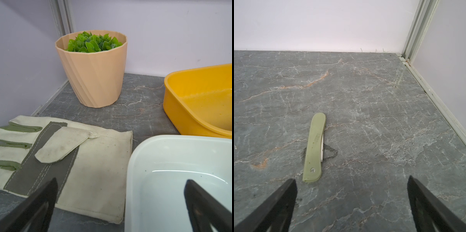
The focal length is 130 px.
### my fingertips and the yellow plastic box located at x=176, y=108, less than 360 mm apart?
yep

### Can you confirm the jaws are lined up with the white rectangular plastic box located at x=191, y=139 to within 44 mm?
nope

### How far is the white rectangular plastic box located at x=191, y=139 beyond where the jaws currently end, along the gripper axis? Measure in millimetres.
approximately 72 mm

### From the fingertips, how far forward (along the gripper axis) is the beige-and-olive work glove located at x=90, y=170? Measure in millimetres.
approximately 77 mm

